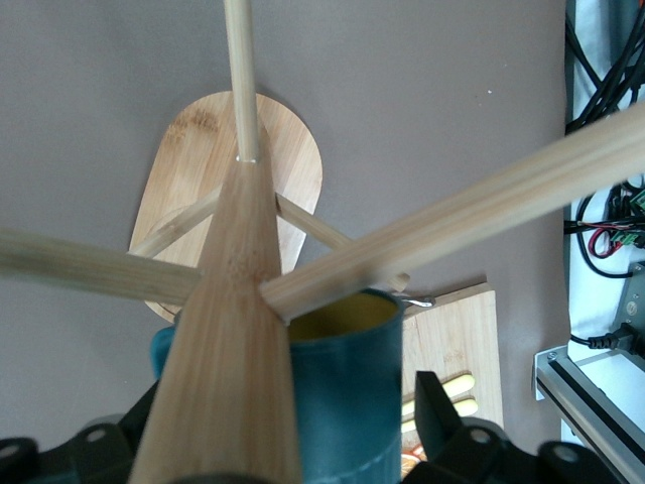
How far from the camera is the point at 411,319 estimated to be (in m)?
0.392

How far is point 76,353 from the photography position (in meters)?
0.370

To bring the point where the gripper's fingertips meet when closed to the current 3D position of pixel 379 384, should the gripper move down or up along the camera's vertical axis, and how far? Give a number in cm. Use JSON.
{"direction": "up", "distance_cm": 1.8}

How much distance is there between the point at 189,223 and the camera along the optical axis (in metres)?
0.202

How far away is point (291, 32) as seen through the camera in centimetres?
28.5

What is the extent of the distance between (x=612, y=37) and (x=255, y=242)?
0.379 meters

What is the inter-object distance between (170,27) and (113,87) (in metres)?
0.060

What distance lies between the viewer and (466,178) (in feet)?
1.161

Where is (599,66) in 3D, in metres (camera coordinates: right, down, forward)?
(0.234, -0.154, 0.332)

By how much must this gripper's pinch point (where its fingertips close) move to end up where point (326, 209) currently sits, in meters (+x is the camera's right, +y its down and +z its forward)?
(0.011, -0.095, 0.182)

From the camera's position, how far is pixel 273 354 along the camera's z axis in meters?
0.071

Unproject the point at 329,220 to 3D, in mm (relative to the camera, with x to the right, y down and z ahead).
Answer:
(3, -23, 351)

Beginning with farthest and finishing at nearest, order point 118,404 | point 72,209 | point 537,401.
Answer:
point 537,401 > point 118,404 > point 72,209

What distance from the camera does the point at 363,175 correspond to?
1.111 ft

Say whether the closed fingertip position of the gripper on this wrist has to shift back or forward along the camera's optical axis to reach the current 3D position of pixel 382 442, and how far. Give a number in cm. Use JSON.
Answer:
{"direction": "back", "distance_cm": 3.4}

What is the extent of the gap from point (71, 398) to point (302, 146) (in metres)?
0.343

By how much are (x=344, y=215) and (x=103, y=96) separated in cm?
20.9

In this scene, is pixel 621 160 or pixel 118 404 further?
pixel 118 404

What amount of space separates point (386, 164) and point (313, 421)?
10.19 inches

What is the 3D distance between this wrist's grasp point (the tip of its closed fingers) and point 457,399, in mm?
344

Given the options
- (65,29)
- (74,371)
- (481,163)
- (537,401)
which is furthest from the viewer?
(537,401)

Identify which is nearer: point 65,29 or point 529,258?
point 65,29

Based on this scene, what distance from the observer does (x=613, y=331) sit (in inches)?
18.56

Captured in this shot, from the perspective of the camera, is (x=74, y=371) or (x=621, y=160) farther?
(x=74, y=371)

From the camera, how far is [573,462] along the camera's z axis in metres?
0.093

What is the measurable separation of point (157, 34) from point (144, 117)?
5.9cm

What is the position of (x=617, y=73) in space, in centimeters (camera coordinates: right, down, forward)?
(23.5, -14.0, 31.3)
